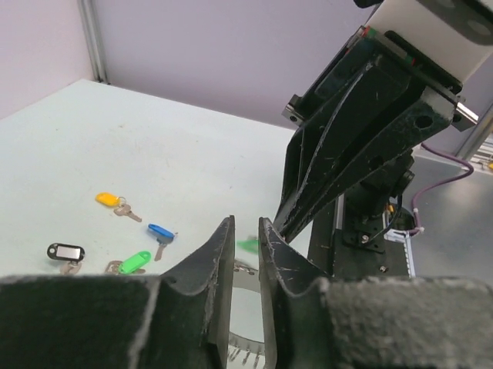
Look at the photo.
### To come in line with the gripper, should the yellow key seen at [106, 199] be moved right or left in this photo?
right

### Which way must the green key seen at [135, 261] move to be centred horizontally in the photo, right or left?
right

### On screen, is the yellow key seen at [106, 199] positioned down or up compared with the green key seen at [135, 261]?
up

